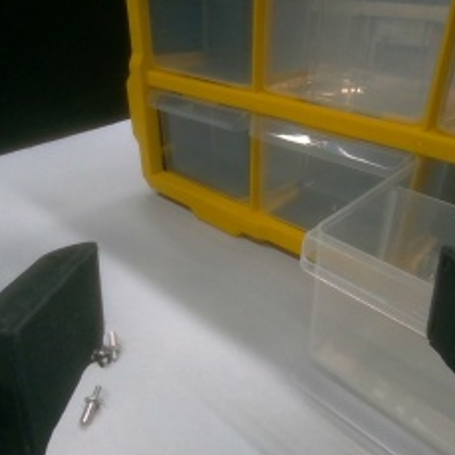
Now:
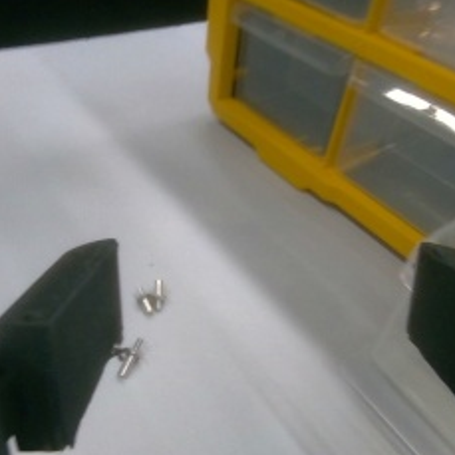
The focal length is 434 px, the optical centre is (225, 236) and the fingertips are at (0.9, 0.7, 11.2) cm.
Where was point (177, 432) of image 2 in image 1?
out of view
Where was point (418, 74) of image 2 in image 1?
[303, 116]
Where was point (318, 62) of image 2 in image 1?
[223, 123]
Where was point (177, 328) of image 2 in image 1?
[134, 371]
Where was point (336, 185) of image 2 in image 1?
[265, 224]
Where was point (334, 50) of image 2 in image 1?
[234, 111]
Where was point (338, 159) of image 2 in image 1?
[262, 202]
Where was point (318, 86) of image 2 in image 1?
[236, 147]
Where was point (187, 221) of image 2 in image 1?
[135, 280]
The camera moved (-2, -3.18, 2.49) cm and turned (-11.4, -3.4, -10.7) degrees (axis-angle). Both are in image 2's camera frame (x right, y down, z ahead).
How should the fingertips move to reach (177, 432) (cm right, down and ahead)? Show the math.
In image 1: out of view, so can't triangulate
Depth ~ 19.5 cm
Right of the camera = (x - centre x) * depth / focal length = (177 - 225) * 19.5 / 434 = -2.2 cm
Down from the camera = (y - centre y) * depth / focal length = (432 - 236) * 19.5 / 434 = 8.8 cm
Offset = (right, down, depth) - fingertips = (-2.2, 8.8, 19.5) - (0.9, 0.7, 11.2) = (-3.1, 8.1, 8.3) cm
If I closed now, would that point be between the fingertips? no
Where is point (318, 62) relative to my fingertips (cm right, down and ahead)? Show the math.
In image 1: (223, 123)
Lens distortion: small
Corrected for the turn = (223, 123) rotated by (11.4, 3.4, 10.7) degrees = (281, 29)
Disparity in x = 281 - 318 = -37 px
Pixels from centre = 281 - 225 = 56 px
Depth = (focal length * move right - pixels from centre * move ahead) / disparity = (434 * (-2) - 56 * 2.49) / (-37) = (-868 - 139.44) / (-37) = -1007.44 / (-37) = 27.2 cm
Right of the camera = (x - centre x) * depth / focal length = (318 - 225) * 27.2 / 434 = 5.8 cm
Down from the camera = (y - centre y) * depth / focal length = (62 - 236) * 27.2 / 434 = -10.9 cm
Offset = (right, down, depth) - fingertips = (5.8, -10.9, 27.2) - (0.9, 0.7, 11.2) = (4.9, -11.6, 16.0) cm
If I closed now, would that point be between the fingertips? no
